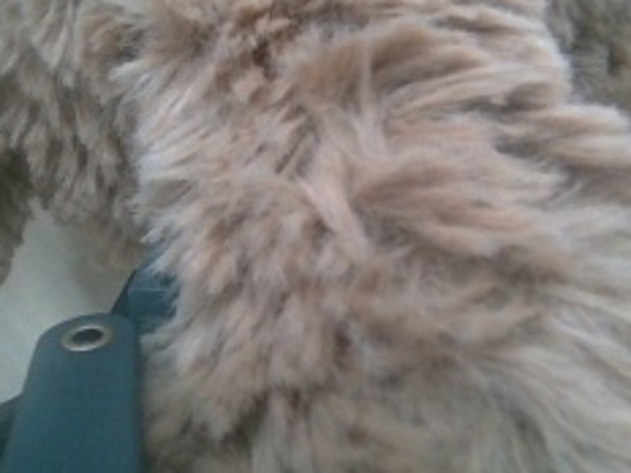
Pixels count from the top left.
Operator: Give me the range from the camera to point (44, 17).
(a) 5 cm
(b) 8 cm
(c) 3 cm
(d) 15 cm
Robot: (b) 8 cm
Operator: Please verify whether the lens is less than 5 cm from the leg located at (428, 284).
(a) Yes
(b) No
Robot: (b) No
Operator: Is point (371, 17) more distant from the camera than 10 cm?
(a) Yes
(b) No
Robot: (b) No
